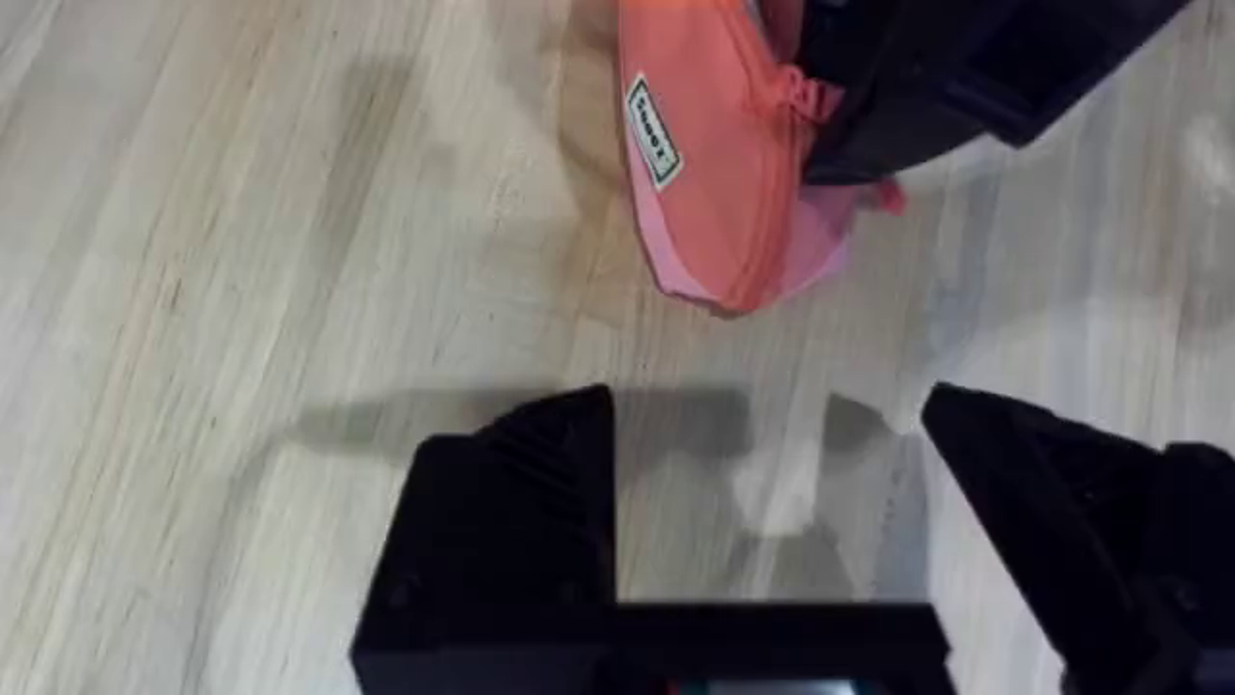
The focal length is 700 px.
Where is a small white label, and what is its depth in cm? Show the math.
Location: (662, 155)
Opposite edges: (632, 85), (672, 179)
Size in the image = sqrt((672 - 632)**2 + (179 - 85)**2) = 102 px
True size ~ 3.8 cm
Depth = focal length * true size / size in the image = 700 * 3.8 / 102 = 26.1 cm
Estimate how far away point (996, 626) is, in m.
0.274
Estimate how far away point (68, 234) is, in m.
0.264
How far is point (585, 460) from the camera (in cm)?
16.9
